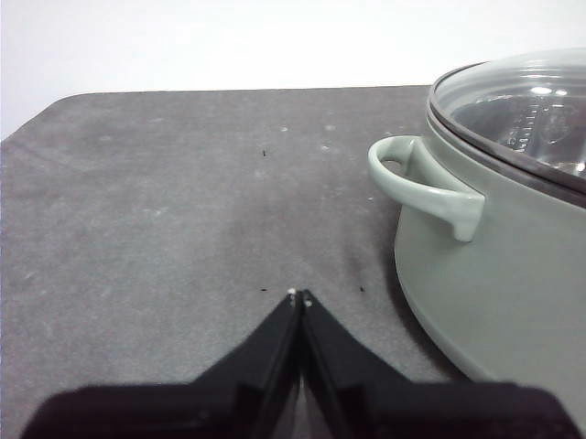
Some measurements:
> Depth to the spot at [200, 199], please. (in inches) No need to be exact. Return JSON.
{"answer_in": 17}
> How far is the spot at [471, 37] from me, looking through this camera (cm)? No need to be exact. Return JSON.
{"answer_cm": 72}
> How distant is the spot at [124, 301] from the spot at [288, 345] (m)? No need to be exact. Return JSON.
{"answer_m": 0.24}
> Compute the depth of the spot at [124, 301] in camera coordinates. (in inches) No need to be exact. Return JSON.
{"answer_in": 12}
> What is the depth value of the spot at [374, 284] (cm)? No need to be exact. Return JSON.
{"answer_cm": 31}
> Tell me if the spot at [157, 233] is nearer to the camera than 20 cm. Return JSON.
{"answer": false}
